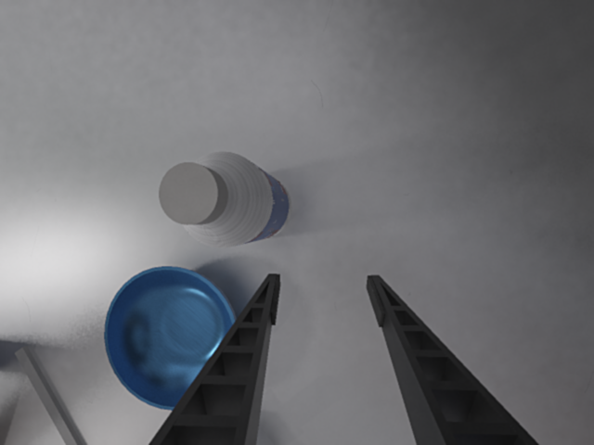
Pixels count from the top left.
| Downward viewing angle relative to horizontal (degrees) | 82 |
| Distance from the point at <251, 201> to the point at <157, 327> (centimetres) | 19 |
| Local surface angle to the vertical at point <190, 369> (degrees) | 53 |
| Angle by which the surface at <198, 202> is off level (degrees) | 0 |
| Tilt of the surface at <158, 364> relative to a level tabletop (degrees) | 42 |
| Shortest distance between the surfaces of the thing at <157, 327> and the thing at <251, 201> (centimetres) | 4 |
